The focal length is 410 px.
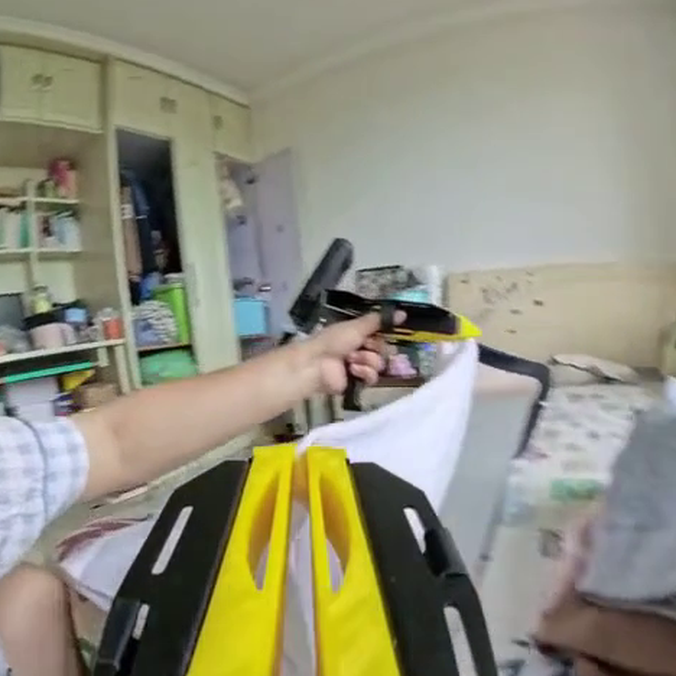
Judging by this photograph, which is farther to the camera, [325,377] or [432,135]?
[432,135]

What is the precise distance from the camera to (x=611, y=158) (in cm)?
220.6

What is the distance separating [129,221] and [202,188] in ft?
2.295

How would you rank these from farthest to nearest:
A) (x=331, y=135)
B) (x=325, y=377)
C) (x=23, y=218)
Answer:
(x=331, y=135) → (x=23, y=218) → (x=325, y=377)

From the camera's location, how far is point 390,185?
9.839 ft

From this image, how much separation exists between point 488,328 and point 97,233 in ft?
8.716

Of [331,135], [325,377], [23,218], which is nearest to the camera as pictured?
[325,377]

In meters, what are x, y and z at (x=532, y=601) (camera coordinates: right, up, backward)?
(0.213, -0.257, -0.337)

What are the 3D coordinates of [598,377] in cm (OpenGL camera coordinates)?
(128.3, -11.9, -180.6)

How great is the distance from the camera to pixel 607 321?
7.092ft

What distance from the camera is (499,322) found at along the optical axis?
2494 mm

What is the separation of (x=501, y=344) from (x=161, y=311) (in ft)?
7.417

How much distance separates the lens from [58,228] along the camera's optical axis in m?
2.543

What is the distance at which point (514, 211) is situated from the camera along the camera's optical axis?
8.385 ft

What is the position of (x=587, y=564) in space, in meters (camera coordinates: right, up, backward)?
(0.255, -0.202, -0.318)

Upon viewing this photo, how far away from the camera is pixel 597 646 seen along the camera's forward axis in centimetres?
22.4

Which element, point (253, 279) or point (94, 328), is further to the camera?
point (253, 279)

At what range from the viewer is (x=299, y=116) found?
338.5 cm

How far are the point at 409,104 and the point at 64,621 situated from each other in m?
3.428

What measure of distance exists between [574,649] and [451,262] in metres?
2.717

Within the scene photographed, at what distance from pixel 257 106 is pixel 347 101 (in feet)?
3.135

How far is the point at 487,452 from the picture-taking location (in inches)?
34.01

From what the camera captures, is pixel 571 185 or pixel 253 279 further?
pixel 253 279
